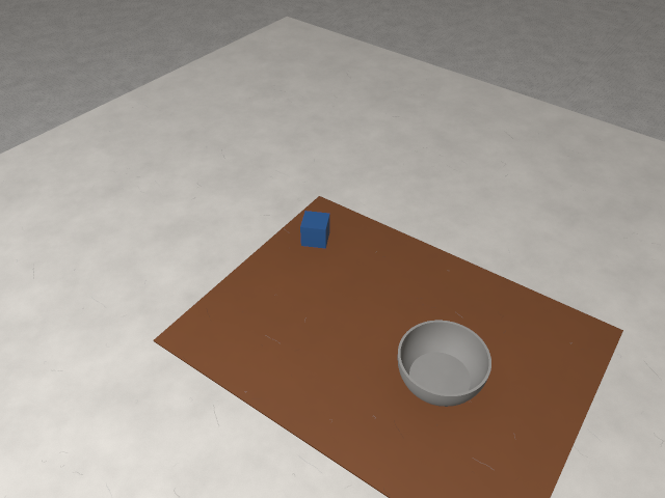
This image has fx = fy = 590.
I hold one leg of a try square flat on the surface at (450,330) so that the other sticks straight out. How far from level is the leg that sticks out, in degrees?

7

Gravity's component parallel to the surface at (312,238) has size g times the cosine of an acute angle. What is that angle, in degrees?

0

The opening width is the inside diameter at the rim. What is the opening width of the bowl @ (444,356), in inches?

4

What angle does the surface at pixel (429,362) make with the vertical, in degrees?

90

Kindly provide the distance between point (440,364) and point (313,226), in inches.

10

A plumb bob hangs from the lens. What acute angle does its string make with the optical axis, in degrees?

46

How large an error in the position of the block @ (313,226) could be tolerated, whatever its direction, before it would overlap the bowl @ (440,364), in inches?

8

